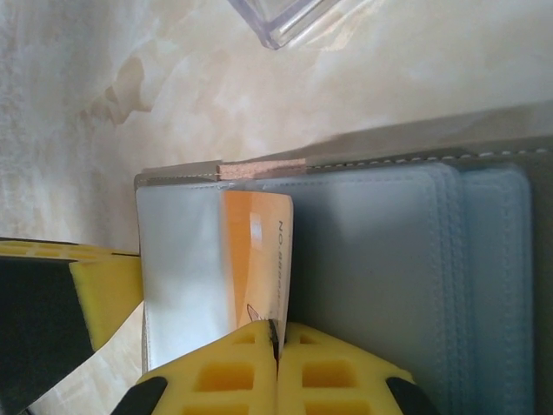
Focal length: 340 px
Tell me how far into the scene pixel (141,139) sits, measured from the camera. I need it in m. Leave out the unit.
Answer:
0.156
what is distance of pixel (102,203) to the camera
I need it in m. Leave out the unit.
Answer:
0.191
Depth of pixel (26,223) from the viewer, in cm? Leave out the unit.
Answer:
30.2
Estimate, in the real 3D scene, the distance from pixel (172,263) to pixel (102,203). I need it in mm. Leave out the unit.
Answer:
82
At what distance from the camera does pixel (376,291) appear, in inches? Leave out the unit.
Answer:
3.0
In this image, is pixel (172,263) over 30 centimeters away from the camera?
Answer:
no
